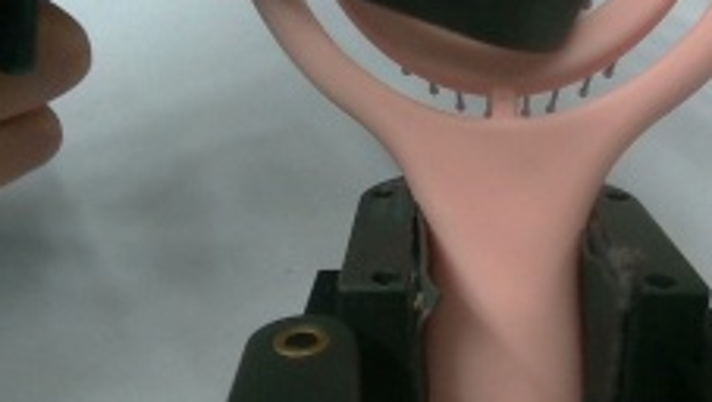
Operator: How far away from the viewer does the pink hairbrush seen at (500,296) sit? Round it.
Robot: 0.08 meters.
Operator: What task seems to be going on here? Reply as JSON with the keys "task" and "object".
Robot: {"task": "gripping or holding an object by its handle", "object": "pink hairbrush"}
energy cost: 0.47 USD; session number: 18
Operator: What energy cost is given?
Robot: 0.47 USD
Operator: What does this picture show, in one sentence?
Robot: It shows a pink hairbrush with its handle clamped between the black jaws of a gripper, against a light grey background.
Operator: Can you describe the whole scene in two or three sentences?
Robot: A pink hairbrush with an open, ring-like head is held by its handle between the dark jaws of a gripper. Part of a dark object covers the top of the brush head, and fingertips show at the left edge. The background is a plain, blurry pale grey surface.
